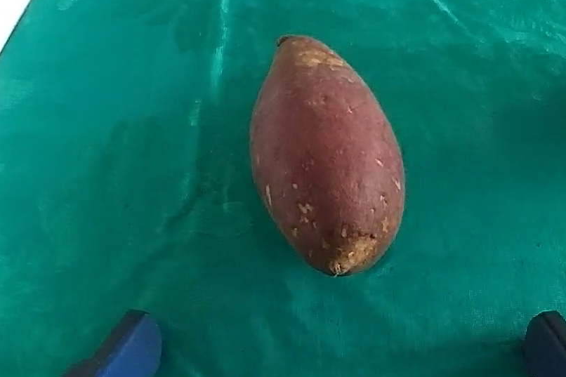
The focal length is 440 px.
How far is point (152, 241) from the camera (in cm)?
12.5
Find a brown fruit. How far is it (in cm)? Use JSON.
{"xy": [325, 157], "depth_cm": 9.6}
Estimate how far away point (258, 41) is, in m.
0.17
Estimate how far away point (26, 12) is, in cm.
20.9
